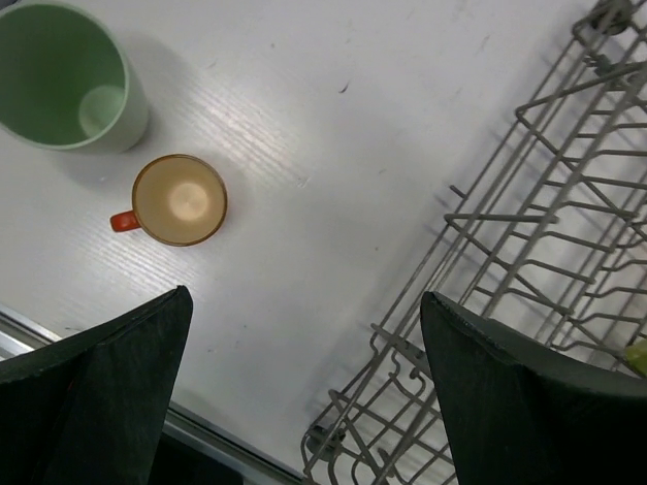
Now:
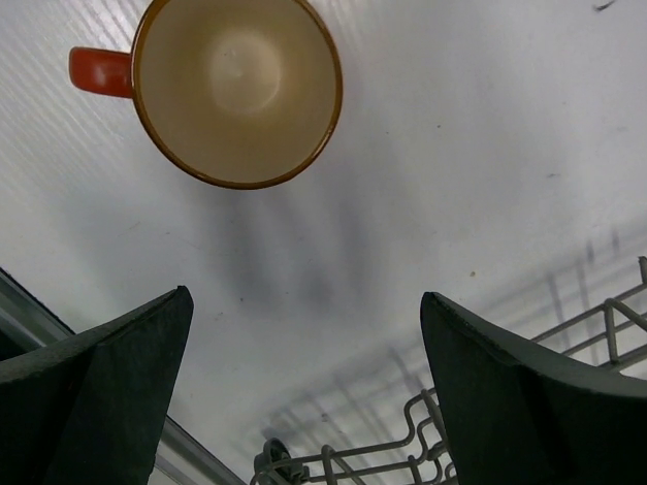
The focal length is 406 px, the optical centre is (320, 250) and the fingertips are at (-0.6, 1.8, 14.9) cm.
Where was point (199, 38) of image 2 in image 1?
[161, 192]
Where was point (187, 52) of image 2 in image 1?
[157, 199]
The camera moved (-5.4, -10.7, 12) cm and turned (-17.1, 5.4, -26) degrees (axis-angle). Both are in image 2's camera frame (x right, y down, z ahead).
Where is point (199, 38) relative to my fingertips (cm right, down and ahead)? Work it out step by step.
Same point in image 1: (161, 192)
Lens distortion: small
Without the rotation = (161, 192) rotated by (17.1, -5.4, 26) degrees = (172, -31)
Disparity in y = -31 - 38 = -69 px
Pixels from centre = -31 - 250 = -281 px
Depth = (focal length * move down - pixels from centre * move ahead) / disparity = (406 * (-10.7) - (-281) * 12) / (-69) = (-4344.2 - (-3372)) / (-69) = -972.2 / (-69) = 14.1 cm
Right of the camera = (x - centre x) * depth / focal length = (199 - 320) * 14.1 / 406 = -4.2 cm
Down from the camera = (y - centre y) * depth / focal length = (38 - 250) * 14.1 / 406 = -7.4 cm
From the fingertips = (right, down, depth) - fingertips = (-4.2, -7.4, 14.1) - (-0.6, 1.8, 14.9) = (-3.6, -9.2, -0.8) cm
Is that point where the fingertips would close? no
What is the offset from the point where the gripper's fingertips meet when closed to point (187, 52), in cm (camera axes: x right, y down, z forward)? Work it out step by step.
Same point in image 1: (157, 199)
Lens distortion: small
Without the rotation = (157, 199) rotated by (17.1, -5.4, 26) degrees = (165, -25)
Disparity in y = -25 - 52 = -77 px
Pixels from centre = -25 - 250 = -275 px
Depth = (focal length * move down - pixels from centre * move ahead) / disparity = (406 * (-10.7) - (-275) * 12) / (-77) = (-4344.2 - (-3300)) / (-77) = -1044.2 / (-77) = 13.6 cm
Right of the camera = (x - centre x) * depth / focal length = (187 - 320) * 13.6 / 406 = -4.5 cm
Down from the camera = (y - centre y) * depth / focal length = (52 - 250) * 13.6 / 406 = -6.6 cm
From the fingertips = (right, down, depth) - fingertips = (-4.5, -6.6, 13.6) - (-0.6, 1.8, 14.9) = (-3.9, -8.4, -1.3) cm
Is that point where the fingertips would close? no
